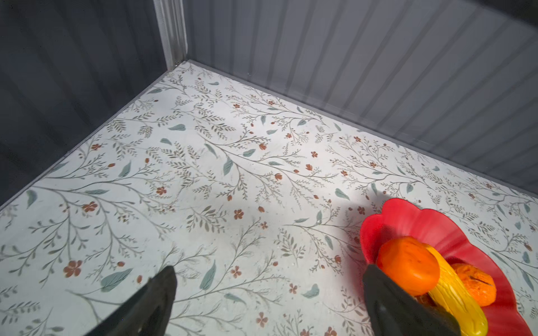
To measure how far the small orange fruit located at <406, 261> is from the gripper, holding the tape's zero end at the gripper, which way would the tape run as seen from the camera, left or right? Answer: right
Would turning the camera left swing it away from or toward the red scalloped fruit bowl located at <402, 219>? Answer: away from
In the camera's view, which direction should the gripper travel to reach the small orange fruit located at <406, 261>, right or left? Answer: right
If the camera had to dodge the red scalloped fruit bowl located at <402, 219>, which way should it dodge, left or right? Answer: left
